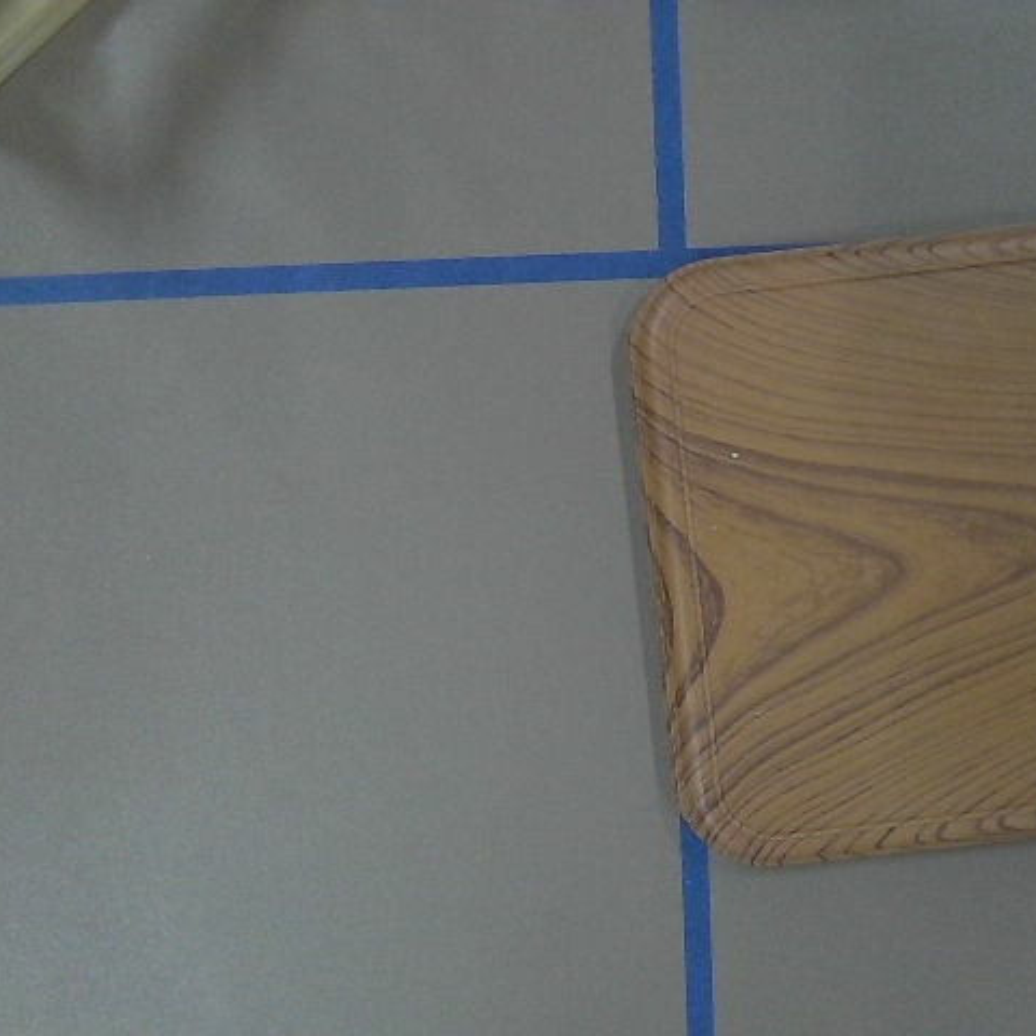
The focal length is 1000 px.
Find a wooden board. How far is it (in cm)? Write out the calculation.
Pixel: (939, 462)
Endpoints: (927, 239), (991, 840)
Apparent size = √((991 - 927)² + (840 - 239)²) = 604 px
Physical size ≈ 21.3 cm
Distance from the camera = focal length · physical size / apparent size = 1000 · 21.3 / 604 = 35.3 cm
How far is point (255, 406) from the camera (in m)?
0.364
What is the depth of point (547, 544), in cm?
36.4
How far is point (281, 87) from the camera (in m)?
0.361
